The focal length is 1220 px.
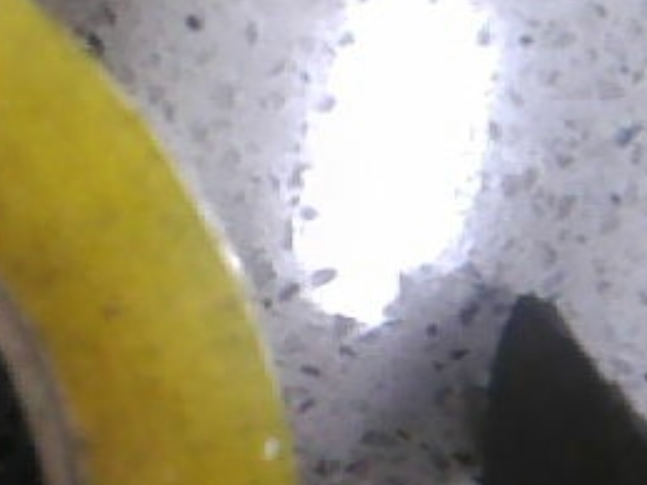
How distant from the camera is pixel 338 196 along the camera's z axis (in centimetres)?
13.5

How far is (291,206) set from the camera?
134 millimetres

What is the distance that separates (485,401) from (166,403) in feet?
0.200

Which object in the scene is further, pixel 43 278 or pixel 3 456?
pixel 3 456

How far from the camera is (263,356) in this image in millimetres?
88

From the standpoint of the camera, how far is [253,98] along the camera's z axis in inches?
5.22

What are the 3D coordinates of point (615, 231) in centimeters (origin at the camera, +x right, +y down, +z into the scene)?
(3.1, -0.1, 13.9)

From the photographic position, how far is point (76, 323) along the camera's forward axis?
8.5 cm

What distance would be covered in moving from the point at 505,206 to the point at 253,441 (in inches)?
2.30

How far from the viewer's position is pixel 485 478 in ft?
0.434

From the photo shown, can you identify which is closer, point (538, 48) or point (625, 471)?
point (625, 471)

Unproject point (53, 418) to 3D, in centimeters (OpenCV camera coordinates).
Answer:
(-1.9, 1.2, 8.5)

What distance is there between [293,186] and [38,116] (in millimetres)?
54

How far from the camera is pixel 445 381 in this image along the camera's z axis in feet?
0.455

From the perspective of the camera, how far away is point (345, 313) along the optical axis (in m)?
0.136

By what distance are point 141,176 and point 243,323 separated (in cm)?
1.3

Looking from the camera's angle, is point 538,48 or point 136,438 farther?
point 538,48

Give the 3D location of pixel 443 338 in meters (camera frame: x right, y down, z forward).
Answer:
(0.013, 0.010, 0.138)

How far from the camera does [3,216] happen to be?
3.28 inches

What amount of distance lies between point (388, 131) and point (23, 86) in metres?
0.059
